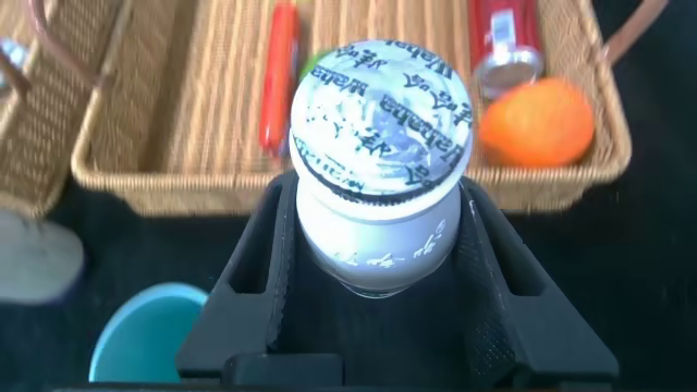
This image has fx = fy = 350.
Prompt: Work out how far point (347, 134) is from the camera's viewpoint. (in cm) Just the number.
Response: 7.2

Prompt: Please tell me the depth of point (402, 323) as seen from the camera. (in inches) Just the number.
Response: 10.4

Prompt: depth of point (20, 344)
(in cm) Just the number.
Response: 28.5

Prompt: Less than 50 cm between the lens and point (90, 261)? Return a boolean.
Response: True

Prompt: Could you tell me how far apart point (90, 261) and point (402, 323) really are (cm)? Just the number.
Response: 27.0

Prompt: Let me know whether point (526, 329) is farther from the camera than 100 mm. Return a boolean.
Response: False

